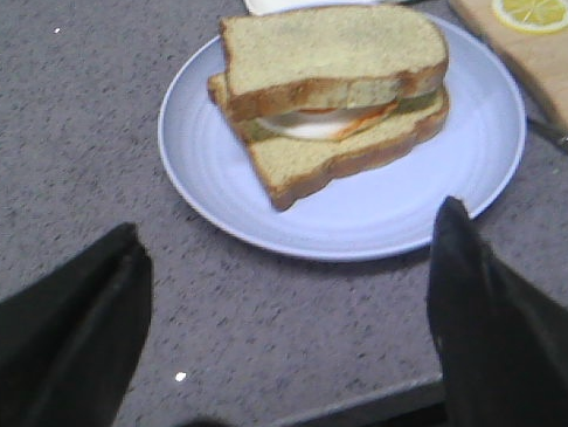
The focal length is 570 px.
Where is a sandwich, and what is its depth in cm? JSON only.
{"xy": [327, 93], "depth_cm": 33.5}
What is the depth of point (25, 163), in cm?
38.8
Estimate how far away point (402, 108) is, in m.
0.365
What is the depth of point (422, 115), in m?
0.362
